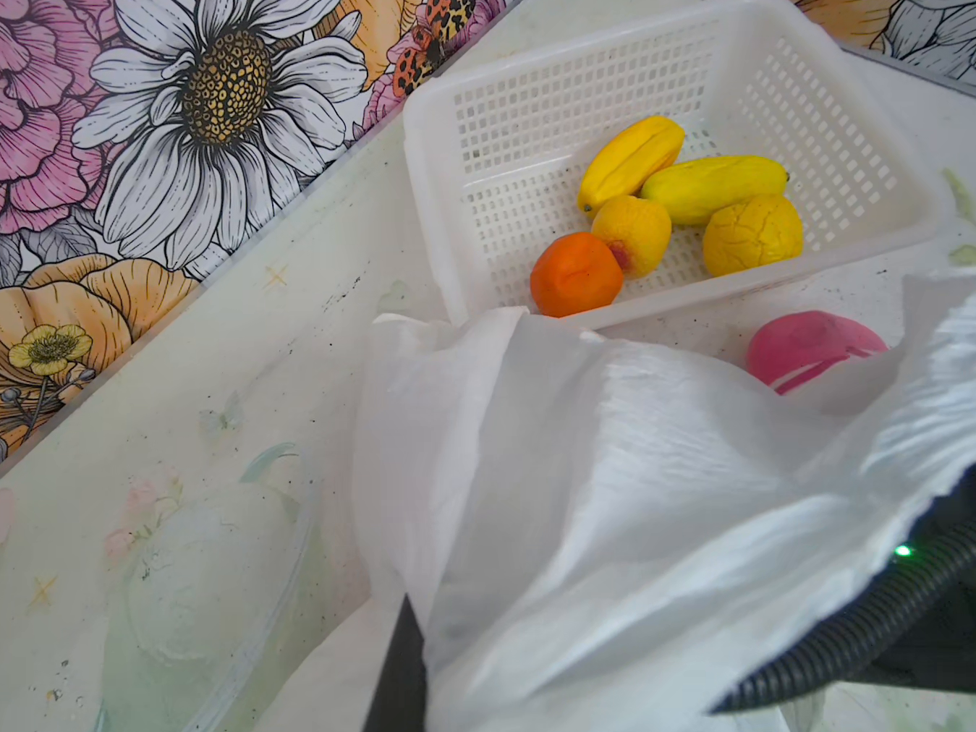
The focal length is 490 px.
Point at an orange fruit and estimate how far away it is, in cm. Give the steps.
Location: (578, 278)
Edges: (530, 285), (617, 262)
Span in the image = sqrt((617 - 530)**2 + (285 - 262)**2) = 90 px
Actual span ~ 7.0 cm
Distance from the camera = focal length * actual span / span in the image = 490 * 7.0 / 90 = 38.1 cm
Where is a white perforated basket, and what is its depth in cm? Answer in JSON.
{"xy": [733, 67], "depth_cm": 46.9}
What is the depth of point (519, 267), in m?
0.47
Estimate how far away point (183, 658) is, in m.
0.38
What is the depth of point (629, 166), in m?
0.44
